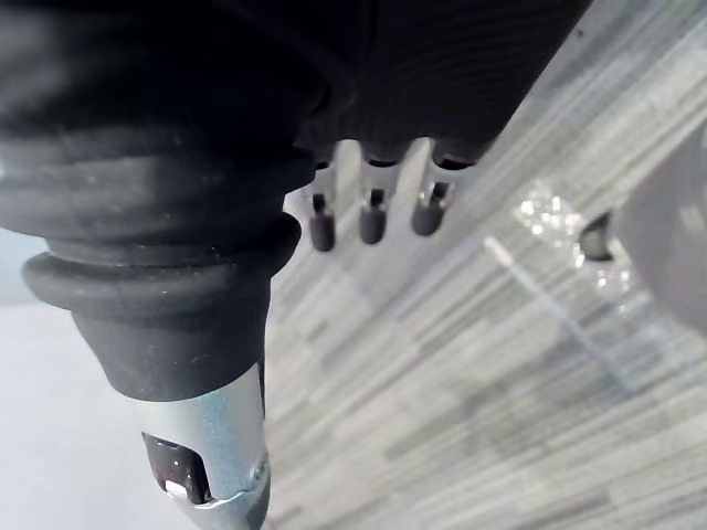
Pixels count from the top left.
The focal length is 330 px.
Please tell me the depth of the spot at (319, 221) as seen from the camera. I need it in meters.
0.173 meters
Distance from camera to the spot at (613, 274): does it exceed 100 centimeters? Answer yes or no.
No
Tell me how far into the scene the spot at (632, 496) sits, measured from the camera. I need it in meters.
0.479 meters
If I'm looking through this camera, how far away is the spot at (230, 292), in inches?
2.4 inches
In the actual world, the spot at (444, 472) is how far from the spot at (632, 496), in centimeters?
28.9 centimeters
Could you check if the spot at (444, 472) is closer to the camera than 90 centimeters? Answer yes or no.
Yes
